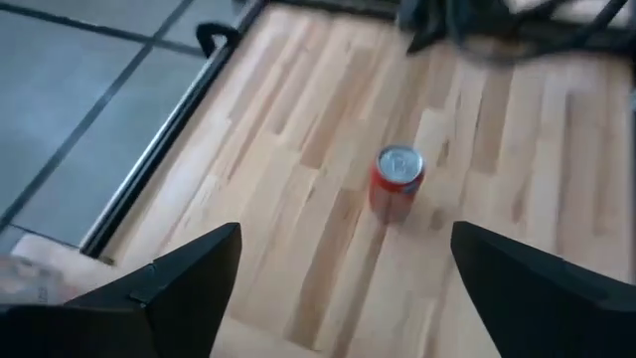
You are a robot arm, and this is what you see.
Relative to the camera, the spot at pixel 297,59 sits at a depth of 652mm.
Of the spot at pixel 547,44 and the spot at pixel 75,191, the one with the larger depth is the spot at pixel 75,191.
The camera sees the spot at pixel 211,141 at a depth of 580mm.
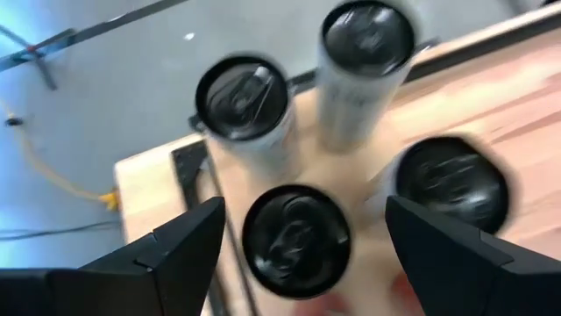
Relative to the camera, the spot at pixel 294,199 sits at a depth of 139mm.
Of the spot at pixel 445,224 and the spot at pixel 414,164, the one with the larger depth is the spot at pixel 414,164.
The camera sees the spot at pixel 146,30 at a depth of 1652mm.
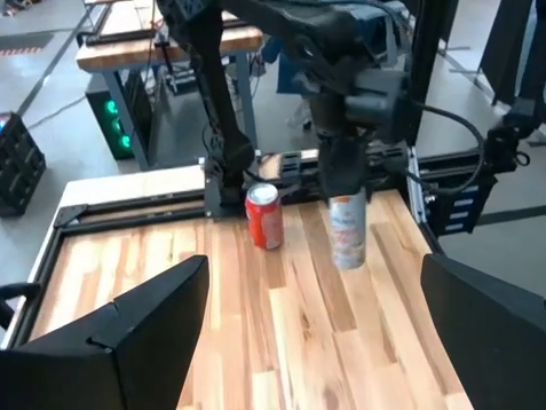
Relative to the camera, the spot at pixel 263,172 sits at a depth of 886mm.
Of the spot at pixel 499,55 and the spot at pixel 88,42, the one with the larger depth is the spot at pixel 499,55.
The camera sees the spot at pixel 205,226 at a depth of 787mm.
